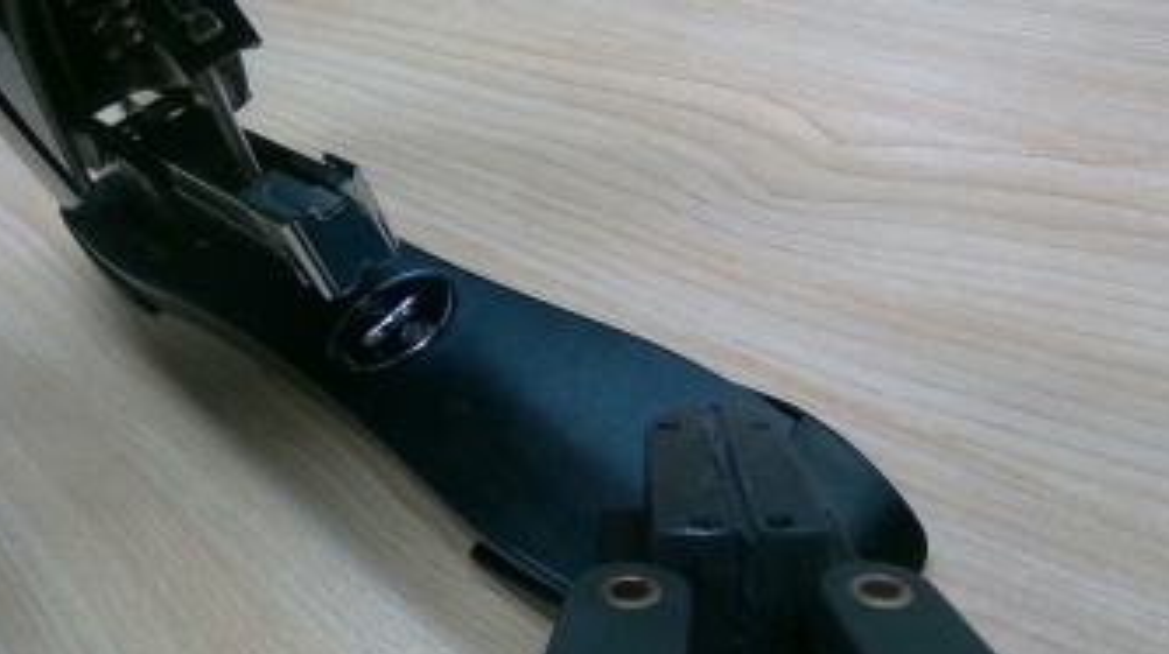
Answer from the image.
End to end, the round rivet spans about 2.7 cm.
